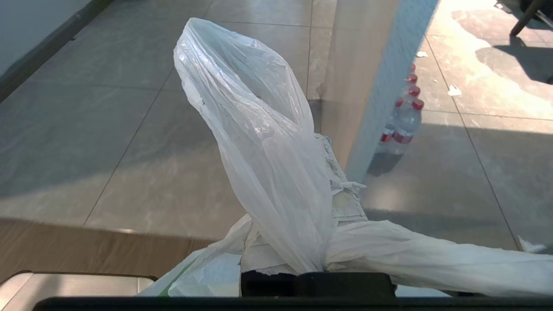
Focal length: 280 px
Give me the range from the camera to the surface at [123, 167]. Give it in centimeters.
91.7 cm
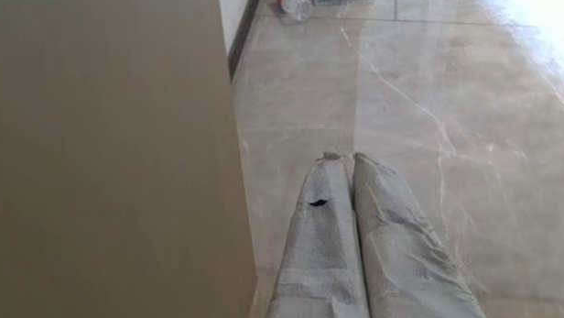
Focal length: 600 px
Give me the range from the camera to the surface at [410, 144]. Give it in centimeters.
117.1 cm
